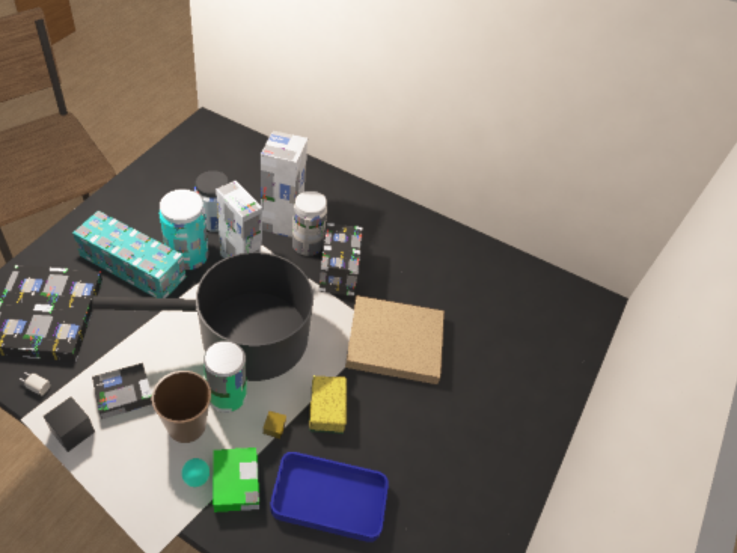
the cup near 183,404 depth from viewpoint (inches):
42.9
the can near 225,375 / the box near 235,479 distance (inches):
6.2
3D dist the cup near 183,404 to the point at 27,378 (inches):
10.5
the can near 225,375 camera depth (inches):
40.0
